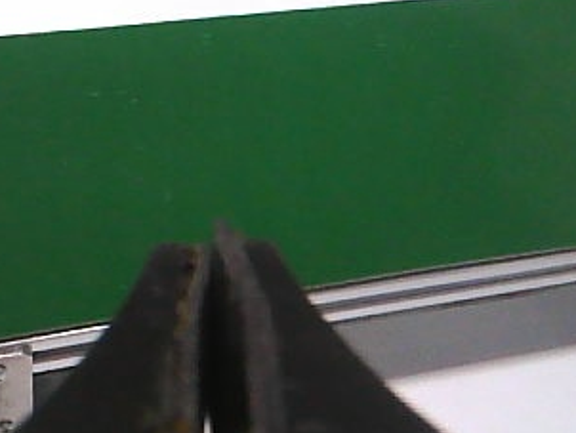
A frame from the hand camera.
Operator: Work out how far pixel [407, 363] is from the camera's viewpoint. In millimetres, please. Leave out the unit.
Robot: 401
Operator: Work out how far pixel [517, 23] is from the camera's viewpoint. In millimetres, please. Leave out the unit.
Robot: 444
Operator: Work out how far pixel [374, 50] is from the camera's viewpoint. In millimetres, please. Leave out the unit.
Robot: 417
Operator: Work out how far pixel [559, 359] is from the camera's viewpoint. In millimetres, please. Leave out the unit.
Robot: 413
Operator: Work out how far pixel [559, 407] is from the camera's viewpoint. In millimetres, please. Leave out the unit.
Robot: 400
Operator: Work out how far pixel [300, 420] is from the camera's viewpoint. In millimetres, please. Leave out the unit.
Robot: 79
